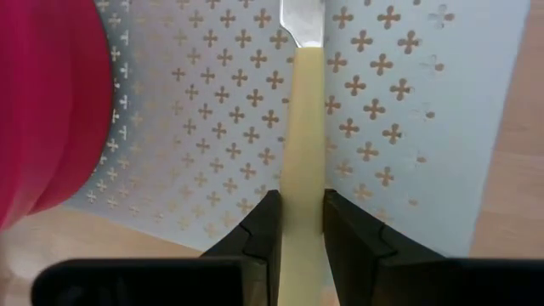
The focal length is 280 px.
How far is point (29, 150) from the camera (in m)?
0.09
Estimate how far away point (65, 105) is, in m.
0.10
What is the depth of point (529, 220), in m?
0.20
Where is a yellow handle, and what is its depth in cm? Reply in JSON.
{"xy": [303, 170], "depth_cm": 10.3}
